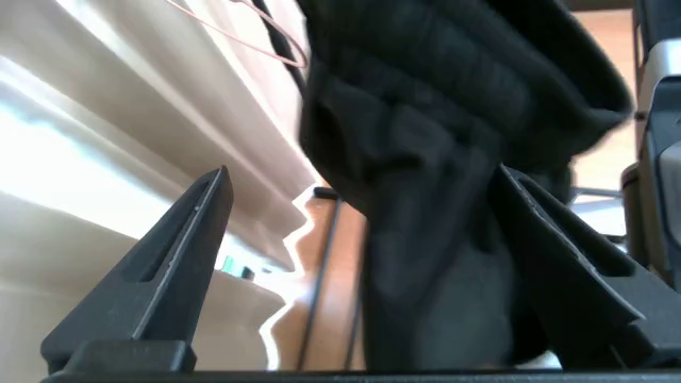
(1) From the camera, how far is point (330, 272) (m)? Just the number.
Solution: 1.27
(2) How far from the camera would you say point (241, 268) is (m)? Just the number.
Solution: 1.05
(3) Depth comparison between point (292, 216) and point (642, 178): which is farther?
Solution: point (292, 216)
